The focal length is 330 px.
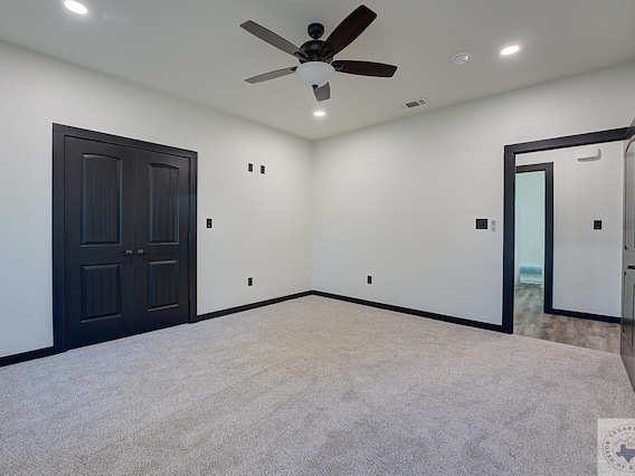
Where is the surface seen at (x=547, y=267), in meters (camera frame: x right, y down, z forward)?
(3.32, 0.43, 4.98)

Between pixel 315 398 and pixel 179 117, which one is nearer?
pixel 315 398

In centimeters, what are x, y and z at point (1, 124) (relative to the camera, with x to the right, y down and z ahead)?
(-268, -96, 272)

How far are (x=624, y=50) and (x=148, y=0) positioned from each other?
3876 millimetres

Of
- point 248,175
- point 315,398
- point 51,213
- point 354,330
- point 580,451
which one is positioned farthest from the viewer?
point 248,175

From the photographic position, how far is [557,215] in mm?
4904

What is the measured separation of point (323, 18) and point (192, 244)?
285 cm

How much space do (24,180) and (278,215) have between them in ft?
10.4

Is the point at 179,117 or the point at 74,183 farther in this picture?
the point at 179,117

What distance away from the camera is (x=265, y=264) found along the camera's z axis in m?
5.09

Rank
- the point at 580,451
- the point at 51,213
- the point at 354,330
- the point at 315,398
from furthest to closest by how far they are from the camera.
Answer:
1. the point at 354,330
2. the point at 51,213
3. the point at 315,398
4. the point at 580,451

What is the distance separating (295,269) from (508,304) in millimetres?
3084

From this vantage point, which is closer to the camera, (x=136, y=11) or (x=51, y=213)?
(x=136, y=11)

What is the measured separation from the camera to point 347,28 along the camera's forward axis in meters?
2.13

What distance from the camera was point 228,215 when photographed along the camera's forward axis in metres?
4.54

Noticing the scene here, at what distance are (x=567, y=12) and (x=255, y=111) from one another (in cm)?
324

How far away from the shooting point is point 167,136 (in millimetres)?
3857

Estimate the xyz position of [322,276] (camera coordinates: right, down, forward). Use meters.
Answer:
(0.08, 0.67, 5.81)

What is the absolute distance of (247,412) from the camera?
6.99 ft

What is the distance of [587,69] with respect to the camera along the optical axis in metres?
3.34

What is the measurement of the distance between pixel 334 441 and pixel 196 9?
2966mm

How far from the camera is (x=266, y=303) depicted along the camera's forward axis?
200 inches

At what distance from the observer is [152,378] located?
259 centimetres
